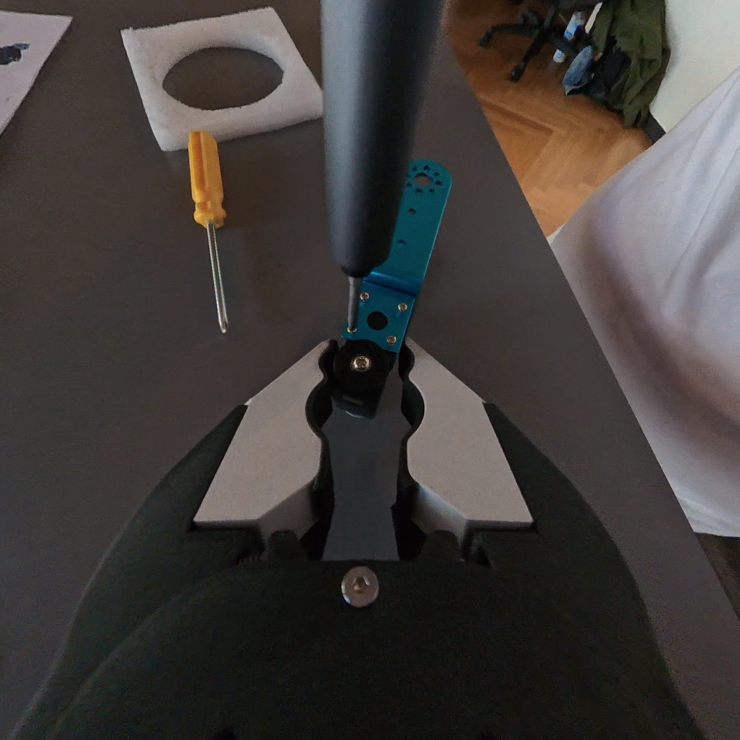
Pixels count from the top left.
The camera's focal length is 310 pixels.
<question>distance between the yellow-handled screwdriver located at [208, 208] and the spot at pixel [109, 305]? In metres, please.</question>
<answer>The straight-line distance between the yellow-handled screwdriver located at [208, 208] and the spot at pixel [109, 305] is 0.076 m.</answer>
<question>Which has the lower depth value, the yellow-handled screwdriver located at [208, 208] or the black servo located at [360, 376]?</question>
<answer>From the camera's viewpoint, the closer of the yellow-handled screwdriver located at [208, 208] and the black servo located at [360, 376] is the black servo.</answer>
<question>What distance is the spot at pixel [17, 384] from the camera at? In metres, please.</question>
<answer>From the lens, the spot at pixel [17, 384] is about 0.153 m away.</answer>
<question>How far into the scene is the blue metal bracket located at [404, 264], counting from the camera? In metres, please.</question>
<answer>The image puts the blue metal bracket located at [404, 264] at a depth of 0.116 m.</answer>
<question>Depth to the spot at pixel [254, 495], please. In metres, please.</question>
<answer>The range from the camera to the spot at pixel [254, 495] is 0.069 m.</answer>
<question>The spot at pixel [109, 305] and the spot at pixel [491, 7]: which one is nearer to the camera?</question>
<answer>Looking at the spot at pixel [109, 305] and the spot at pixel [491, 7], what sits nearer the lens is the spot at pixel [109, 305].</answer>
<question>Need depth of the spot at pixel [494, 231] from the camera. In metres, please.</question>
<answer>In this image, the depth of the spot at pixel [494, 231] is roughly 0.201 m.</answer>
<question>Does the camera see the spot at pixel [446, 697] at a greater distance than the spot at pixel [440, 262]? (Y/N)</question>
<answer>N</answer>
